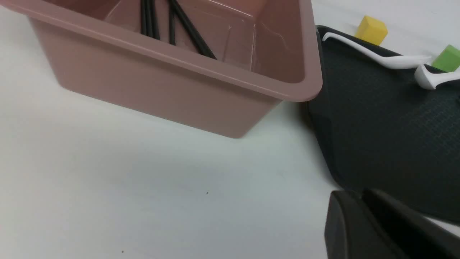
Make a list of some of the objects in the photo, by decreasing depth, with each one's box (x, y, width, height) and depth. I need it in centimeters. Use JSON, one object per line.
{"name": "yellow block", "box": [355, 15, 33, 30], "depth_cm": 49.7}
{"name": "white plastic spoon", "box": [322, 32, 109, 37], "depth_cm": 46.8}
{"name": "white plastic spoon", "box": [415, 65, 45, 25], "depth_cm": 45.5}
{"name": "black stick", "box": [169, 3, 7, 42], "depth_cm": 39.3}
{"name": "black stick", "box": [169, 0, 48, 59], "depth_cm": 37.4}
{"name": "black stick", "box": [148, 0, 12, 40], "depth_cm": 37.2}
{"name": "black tray", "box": [307, 26, 153, 196], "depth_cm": 36.7}
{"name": "black stick", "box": [141, 0, 6, 36], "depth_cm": 36.5}
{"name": "black stick", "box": [145, 0, 8, 37], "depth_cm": 36.3}
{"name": "brown plastic bin", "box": [0, 0, 322, 138], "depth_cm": 35.9}

